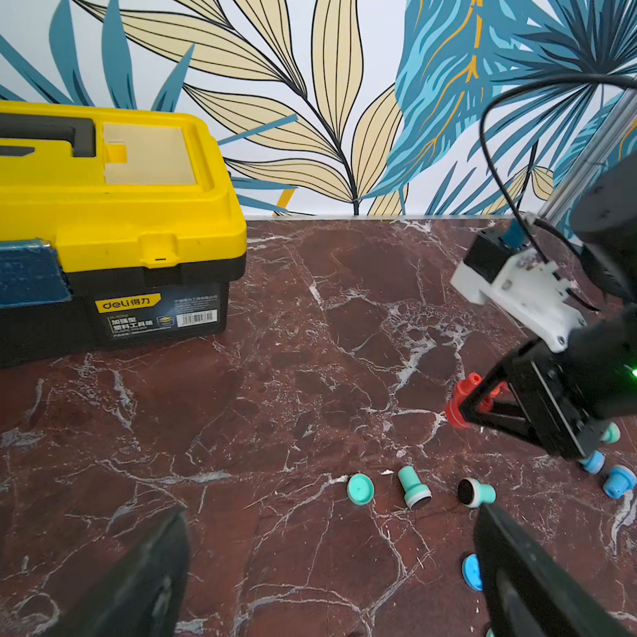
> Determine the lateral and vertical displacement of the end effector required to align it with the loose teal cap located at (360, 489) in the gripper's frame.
right by 2.8 centimeters / down by 22.0 centimeters
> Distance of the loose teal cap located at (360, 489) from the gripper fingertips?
28.9 centimeters
